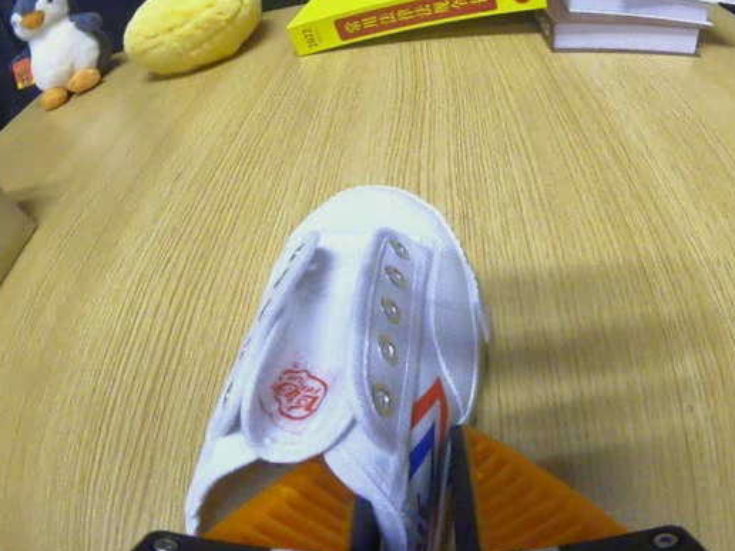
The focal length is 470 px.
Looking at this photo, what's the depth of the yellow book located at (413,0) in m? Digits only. 0.373
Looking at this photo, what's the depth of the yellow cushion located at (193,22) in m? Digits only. 0.414
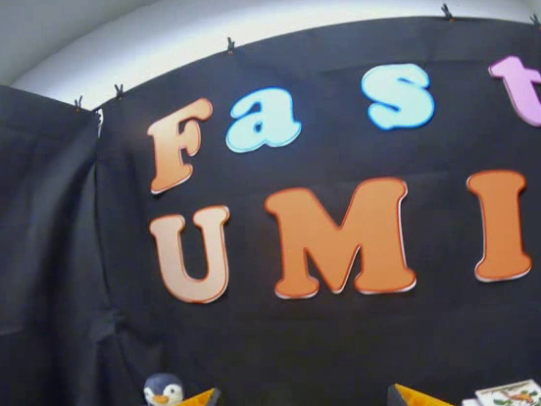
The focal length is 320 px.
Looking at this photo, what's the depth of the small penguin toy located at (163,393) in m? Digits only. 0.588
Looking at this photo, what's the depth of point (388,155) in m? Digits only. 0.768
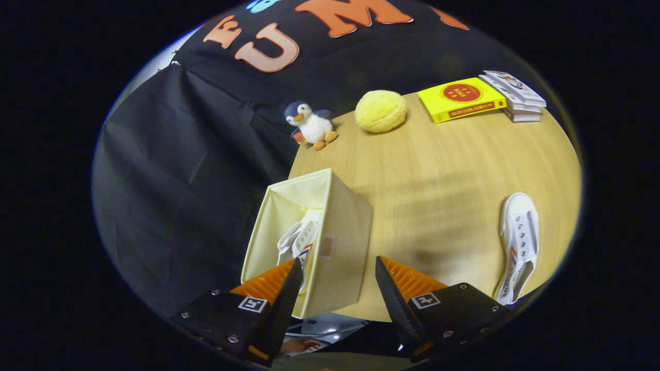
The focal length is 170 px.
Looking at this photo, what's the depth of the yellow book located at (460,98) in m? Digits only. 0.302
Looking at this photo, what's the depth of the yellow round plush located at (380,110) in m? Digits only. 0.405
